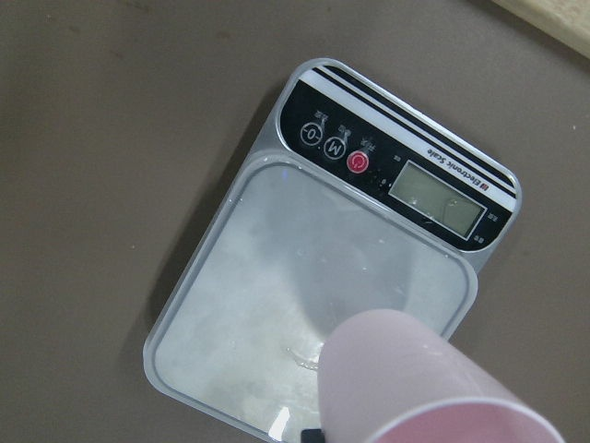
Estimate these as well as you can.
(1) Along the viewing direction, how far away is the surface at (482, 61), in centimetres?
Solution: approximately 24.3 centimetres
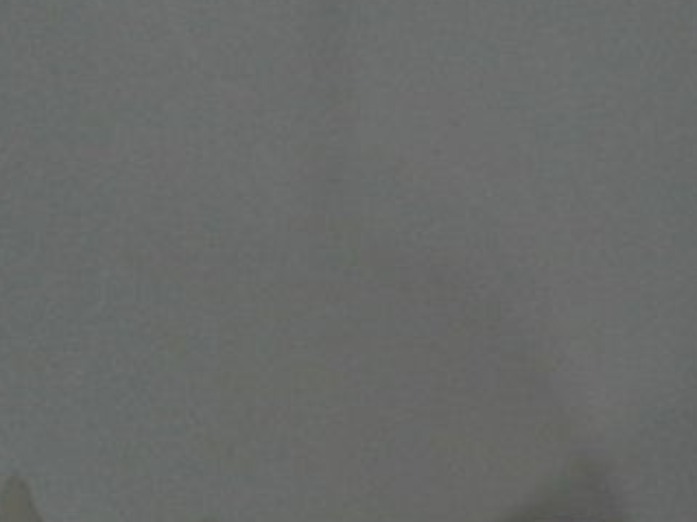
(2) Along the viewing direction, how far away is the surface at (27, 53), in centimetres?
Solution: approximately 20.7 centimetres
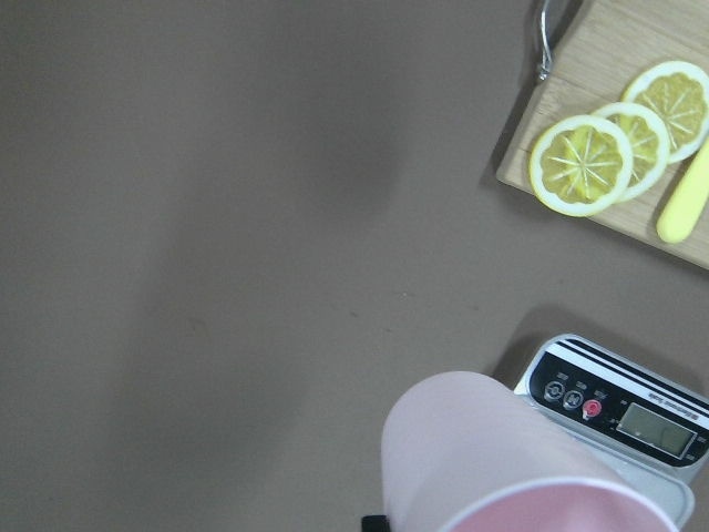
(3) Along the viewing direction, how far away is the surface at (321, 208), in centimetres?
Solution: approximately 31.3 centimetres
